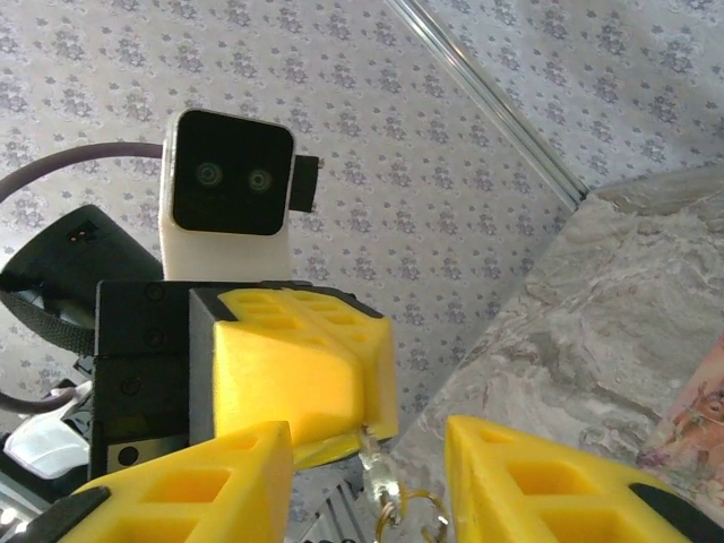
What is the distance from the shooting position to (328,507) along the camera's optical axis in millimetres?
745

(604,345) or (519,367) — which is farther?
(519,367)

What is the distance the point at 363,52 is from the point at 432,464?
68.9 cm

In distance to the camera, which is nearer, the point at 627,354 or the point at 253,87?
the point at 627,354

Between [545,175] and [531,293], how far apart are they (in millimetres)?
261

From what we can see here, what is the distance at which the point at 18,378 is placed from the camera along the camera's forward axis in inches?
23.86

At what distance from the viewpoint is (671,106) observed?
23.10 inches

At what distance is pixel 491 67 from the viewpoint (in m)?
0.78

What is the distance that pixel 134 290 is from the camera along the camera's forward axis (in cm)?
14.2

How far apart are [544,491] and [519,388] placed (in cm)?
58.5

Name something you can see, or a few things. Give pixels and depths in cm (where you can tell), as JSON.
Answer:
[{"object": "mat", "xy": [692, 421], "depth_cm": 31.5}, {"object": "silver key", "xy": [382, 477]}]

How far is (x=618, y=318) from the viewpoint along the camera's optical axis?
56.0 cm

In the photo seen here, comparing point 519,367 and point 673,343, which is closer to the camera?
point 673,343

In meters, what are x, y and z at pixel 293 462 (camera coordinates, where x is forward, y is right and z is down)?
(0.096, -0.015, 0.042)

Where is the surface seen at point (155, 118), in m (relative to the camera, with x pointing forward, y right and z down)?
(0.689, -0.328, -0.240)

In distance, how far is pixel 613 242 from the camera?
0.67 meters

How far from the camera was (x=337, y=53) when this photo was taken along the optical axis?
2.508 feet

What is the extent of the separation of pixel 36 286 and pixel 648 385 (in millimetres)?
532
